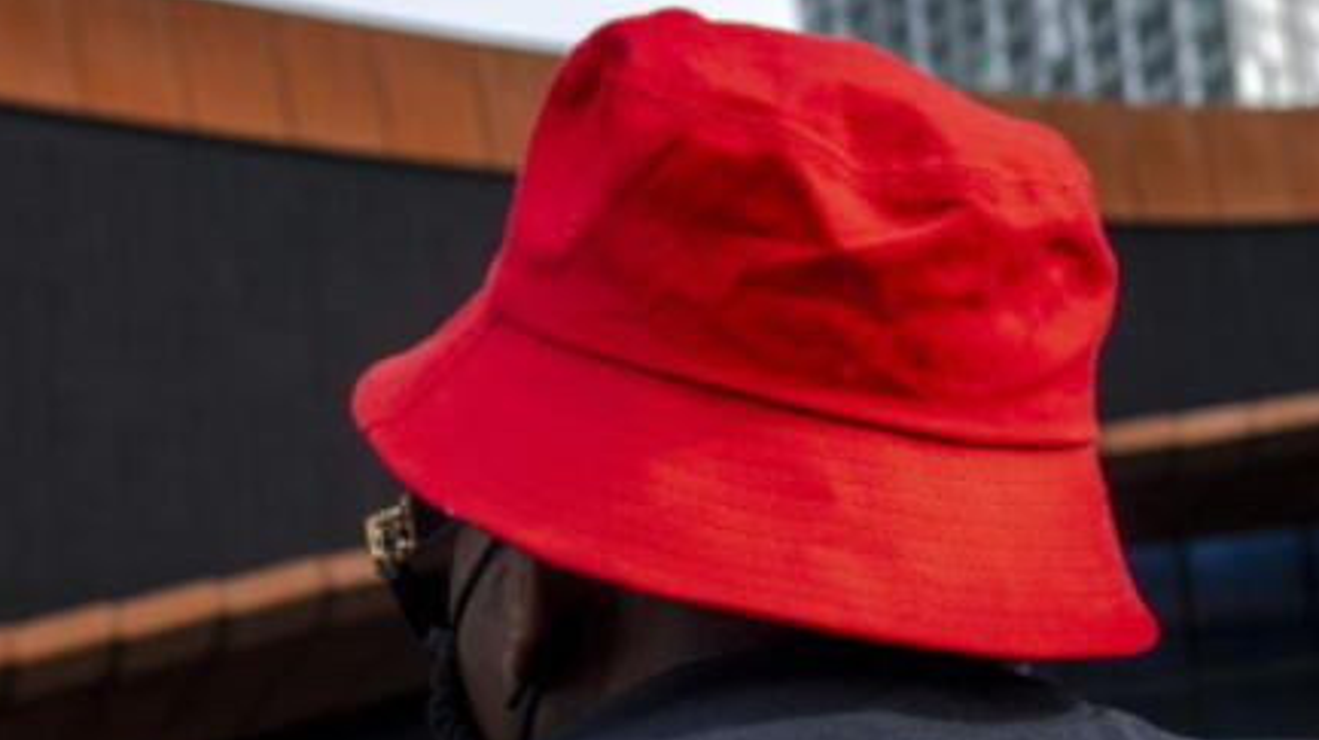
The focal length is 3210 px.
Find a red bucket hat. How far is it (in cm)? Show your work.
Location: (790, 348)
Edge pixels: (507, 245), (1110, 497)
Size in the image = sqrt((1110 - 507)^2 + (497 - 245)^2) = 654 px
Actual size ≈ 19.2 cm
Depth = focal length * actual size / size in the image = 3210 * 19.2 / 654 = 94.2 cm
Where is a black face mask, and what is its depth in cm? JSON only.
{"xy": [449, 689], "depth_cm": 103.9}
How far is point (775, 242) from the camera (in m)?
0.93
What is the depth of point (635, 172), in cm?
93.5
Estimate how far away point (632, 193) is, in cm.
93.7
